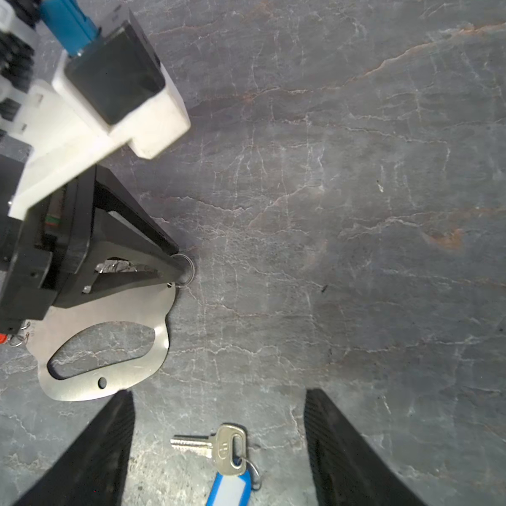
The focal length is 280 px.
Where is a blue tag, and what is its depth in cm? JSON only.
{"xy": [232, 487], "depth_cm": 16.9}
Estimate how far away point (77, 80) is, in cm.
9.8
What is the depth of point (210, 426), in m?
0.187
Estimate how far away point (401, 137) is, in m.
0.198
